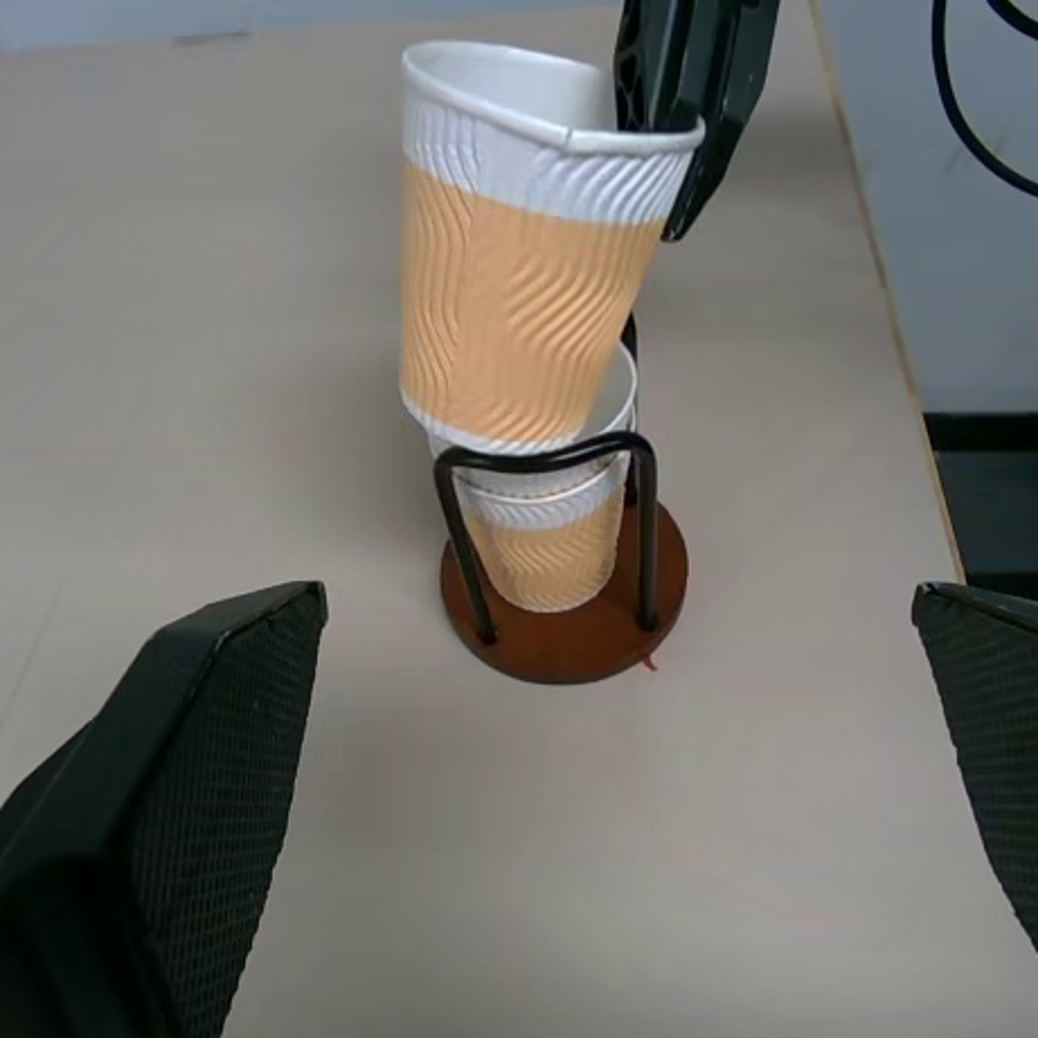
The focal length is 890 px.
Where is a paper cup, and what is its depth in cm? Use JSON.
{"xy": [537, 208], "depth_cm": 19.9}
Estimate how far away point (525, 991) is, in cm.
28.8
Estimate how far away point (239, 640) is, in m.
0.08
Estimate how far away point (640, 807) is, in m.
0.32
